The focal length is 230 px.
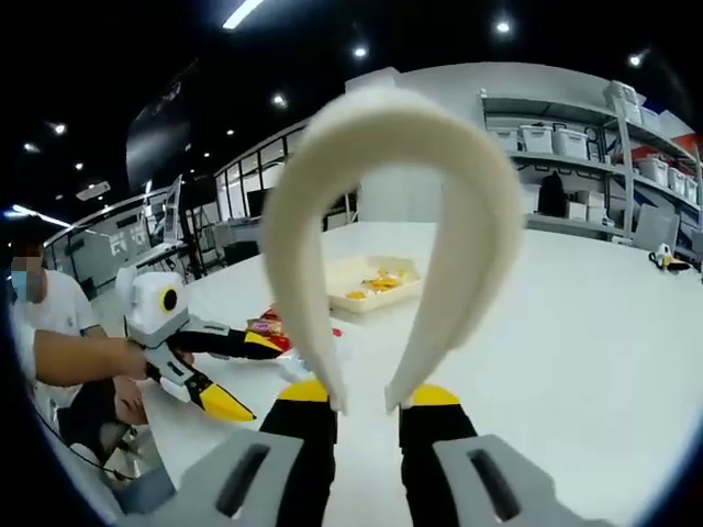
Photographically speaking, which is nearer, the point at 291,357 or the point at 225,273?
the point at 291,357

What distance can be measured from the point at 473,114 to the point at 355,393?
2.867 m

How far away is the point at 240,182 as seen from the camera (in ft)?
15.451

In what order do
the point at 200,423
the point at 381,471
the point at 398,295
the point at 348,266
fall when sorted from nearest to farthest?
the point at 381,471 < the point at 200,423 < the point at 398,295 < the point at 348,266

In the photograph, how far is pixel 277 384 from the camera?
0.223 meters

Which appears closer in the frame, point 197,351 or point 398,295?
point 197,351

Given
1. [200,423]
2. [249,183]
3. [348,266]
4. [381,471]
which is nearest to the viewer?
[381,471]

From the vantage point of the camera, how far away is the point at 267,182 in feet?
14.178

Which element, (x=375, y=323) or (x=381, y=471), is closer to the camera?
(x=381, y=471)

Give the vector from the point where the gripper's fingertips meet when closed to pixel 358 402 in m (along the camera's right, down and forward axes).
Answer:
(-0.016, 0.066, 0.069)

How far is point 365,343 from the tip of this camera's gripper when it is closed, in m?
0.163

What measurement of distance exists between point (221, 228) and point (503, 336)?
4562 millimetres

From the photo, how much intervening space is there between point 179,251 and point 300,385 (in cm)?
89.4

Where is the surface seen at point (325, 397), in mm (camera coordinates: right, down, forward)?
(-15, 48, 80)

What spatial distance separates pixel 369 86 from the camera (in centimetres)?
215.1

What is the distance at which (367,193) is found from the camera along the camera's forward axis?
107.82 inches

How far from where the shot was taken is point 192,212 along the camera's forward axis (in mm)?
2054

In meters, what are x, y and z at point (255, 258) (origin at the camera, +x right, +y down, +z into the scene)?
(-0.400, -0.059, 0.789)

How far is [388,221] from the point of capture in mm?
2729

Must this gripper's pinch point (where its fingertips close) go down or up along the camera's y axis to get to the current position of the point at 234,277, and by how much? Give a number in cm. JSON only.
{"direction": "up", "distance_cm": 4.7}

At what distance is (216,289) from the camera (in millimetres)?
526

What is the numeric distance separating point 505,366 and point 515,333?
0.069 metres

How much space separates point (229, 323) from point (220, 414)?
0.245m

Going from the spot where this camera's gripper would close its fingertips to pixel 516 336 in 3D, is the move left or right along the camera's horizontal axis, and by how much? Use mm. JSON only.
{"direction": "right", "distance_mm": 188}

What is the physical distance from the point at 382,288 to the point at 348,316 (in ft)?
0.283

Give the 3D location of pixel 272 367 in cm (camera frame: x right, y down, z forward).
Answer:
(-11.1, 11.3, 25.1)

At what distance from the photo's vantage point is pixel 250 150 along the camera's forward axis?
4.227 m
